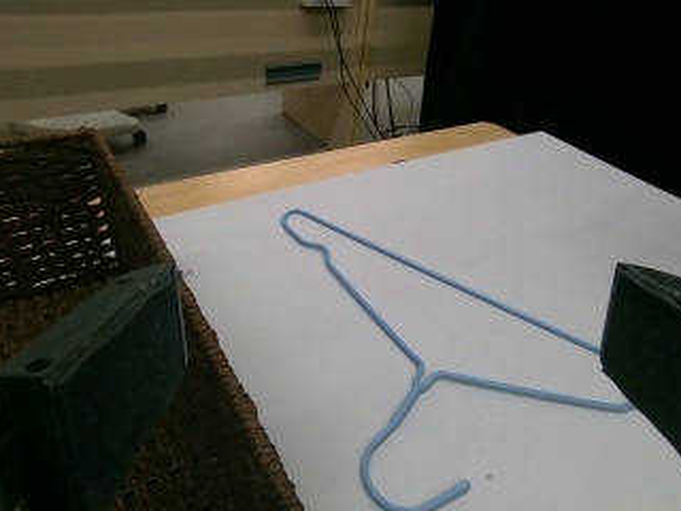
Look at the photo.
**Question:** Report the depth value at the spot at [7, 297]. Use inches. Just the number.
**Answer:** 13

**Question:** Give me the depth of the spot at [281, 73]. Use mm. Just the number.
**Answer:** 1534

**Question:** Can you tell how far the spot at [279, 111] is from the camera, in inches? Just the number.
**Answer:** 85

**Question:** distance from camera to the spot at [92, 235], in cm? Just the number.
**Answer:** 34

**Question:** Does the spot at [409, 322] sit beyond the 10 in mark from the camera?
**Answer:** yep

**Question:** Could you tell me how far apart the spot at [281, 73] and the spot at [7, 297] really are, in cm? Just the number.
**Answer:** 136

